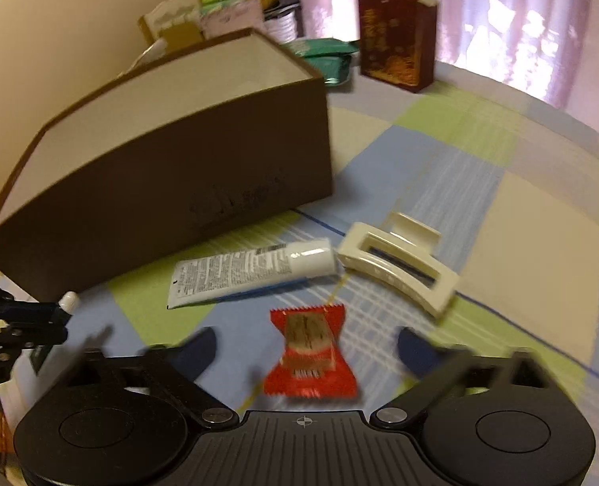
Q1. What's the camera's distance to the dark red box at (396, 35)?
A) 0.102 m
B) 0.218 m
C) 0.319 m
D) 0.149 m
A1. C

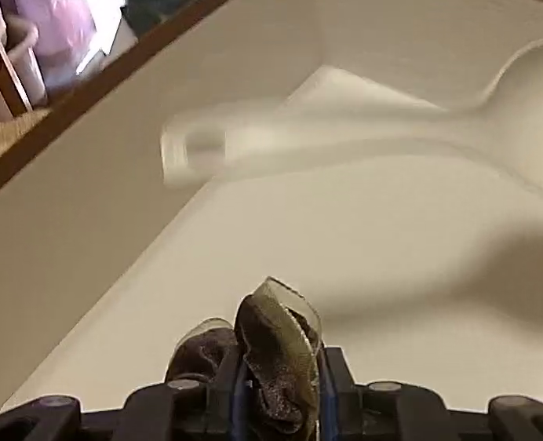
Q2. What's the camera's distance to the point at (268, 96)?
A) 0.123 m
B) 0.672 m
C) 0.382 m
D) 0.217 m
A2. C

